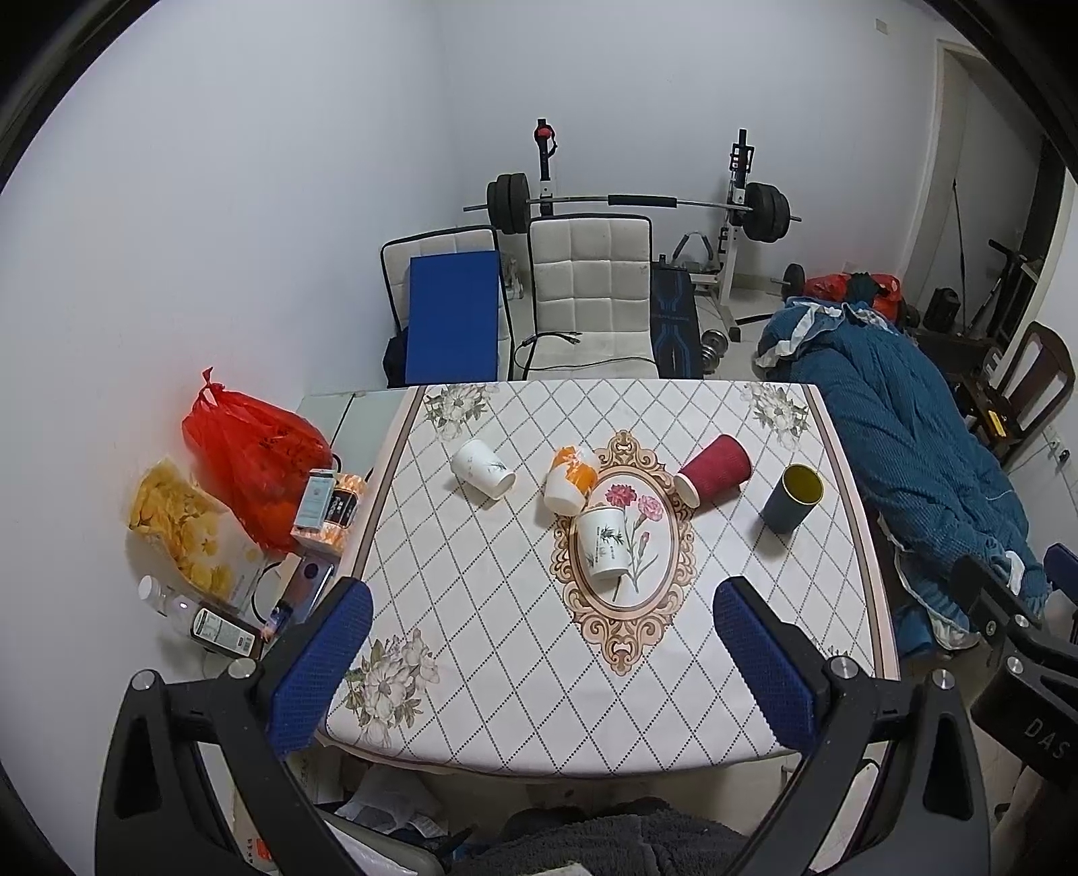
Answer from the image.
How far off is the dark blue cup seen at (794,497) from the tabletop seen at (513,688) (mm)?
455mm
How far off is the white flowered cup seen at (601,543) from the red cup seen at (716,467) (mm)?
210mm
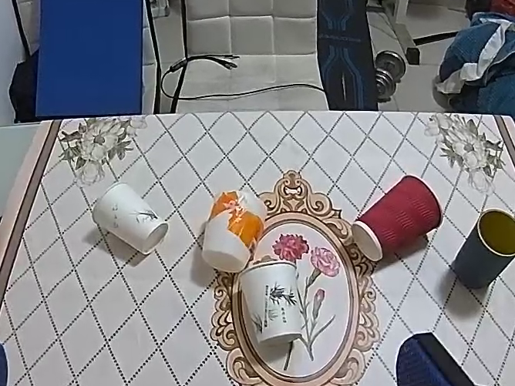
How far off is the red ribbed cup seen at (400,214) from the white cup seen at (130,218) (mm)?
352mm
